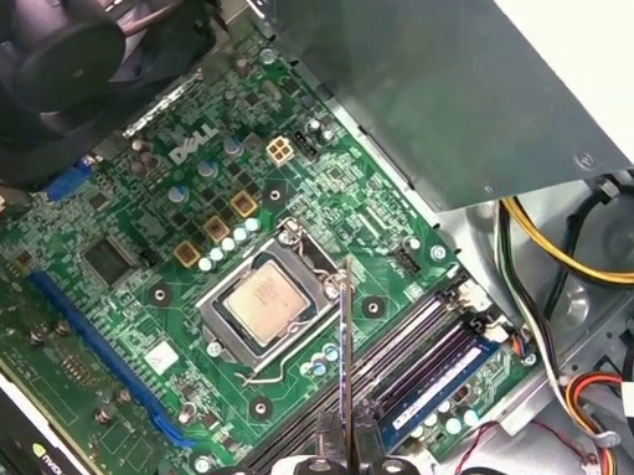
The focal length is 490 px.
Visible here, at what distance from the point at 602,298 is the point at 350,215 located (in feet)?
0.488

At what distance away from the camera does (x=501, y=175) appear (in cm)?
17.0

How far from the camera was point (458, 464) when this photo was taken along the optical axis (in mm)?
252

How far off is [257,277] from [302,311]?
28 millimetres

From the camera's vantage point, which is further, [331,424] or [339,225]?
[339,225]

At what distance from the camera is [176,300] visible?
0.243m

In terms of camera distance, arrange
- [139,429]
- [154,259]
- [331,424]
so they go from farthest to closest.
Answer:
[154,259] > [139,429] > [331,424]

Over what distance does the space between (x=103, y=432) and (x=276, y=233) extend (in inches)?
4.47

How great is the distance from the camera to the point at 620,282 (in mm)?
209

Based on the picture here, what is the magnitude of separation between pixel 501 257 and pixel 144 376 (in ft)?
0.614

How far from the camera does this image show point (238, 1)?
222mm

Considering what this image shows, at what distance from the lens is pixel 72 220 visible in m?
0.240

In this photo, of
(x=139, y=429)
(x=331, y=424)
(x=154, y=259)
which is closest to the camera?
(x=331, y=424)

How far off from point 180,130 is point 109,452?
14.8cm

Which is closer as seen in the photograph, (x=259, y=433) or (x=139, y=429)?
(x=139, y=429)

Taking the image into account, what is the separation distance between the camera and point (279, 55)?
251mm

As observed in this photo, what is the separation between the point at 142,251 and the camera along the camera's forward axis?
241 mm

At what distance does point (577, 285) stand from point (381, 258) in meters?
0.113

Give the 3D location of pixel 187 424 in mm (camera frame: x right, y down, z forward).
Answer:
(-64, 92, 241)

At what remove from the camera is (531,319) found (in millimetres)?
249

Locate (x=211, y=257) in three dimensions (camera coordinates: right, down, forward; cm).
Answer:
(-5.2, 1.0, 24.4)

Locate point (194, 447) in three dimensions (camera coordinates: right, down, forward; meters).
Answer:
(-0.060, 0.103, 0.240)

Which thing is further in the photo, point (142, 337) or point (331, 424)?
point (142, 337)
